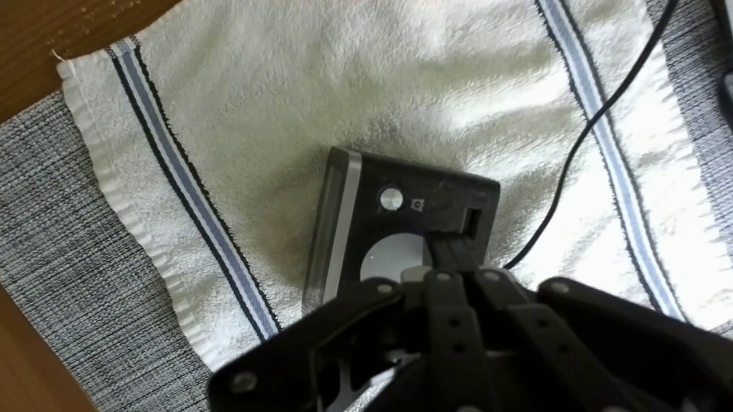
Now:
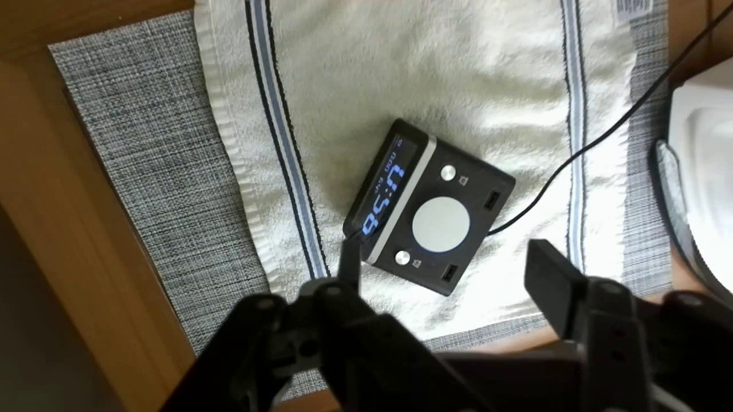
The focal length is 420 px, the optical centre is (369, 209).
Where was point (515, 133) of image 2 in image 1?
[502, 125]
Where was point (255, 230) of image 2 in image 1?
[191, 333]
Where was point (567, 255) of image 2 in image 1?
[637, 276]
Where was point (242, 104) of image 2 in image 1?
[138, 180]
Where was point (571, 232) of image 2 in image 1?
[634, 241]
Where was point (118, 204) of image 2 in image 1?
[36, 334]
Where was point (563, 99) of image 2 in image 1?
[554, 62]
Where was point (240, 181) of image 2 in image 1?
[164, 274]
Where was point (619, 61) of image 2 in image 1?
out of view
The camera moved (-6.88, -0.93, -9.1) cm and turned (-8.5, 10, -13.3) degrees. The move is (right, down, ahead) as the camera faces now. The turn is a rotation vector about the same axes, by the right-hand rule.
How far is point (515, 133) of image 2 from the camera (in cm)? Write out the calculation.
In image 1: (502, 125)
Lens distortion: small
Without the rotation = (502, 125) rotated by (8.5, -10, 13.3) degrees = (451, 88)
Parallax in x = 451 - 515 = -64 px
Pixels from centre = 451 - 369 = 82 px
Depth = (focal length * move right - pixels from centre * move ahead) / parallax = (420 * (-6.88) - 82 * (-9.1)) / (-64) = (-2889.6 - (-746.2)) / (-64) = -2143.4 / (-64) = 33.5 cm
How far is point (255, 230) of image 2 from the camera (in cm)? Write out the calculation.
In image 1: (191, 333)
Lens distortion: small
Without the rotation = (191, 333) rotated by (8.5, -10, 13.3) degrees = (84, 221)
Parallax in x = 84 - 255 = -171 px
Pixels from centre = 84 - 369 = -285 px
Depth = (focal length * move right - pixels from centre * move ahead) / parallax = (420 * (-6.88) - (-285) * (-9.1)) / (-171) = (-2889.6 - 2593.5) / (-171) = -5483.1 / (-171) = 32.1 cm
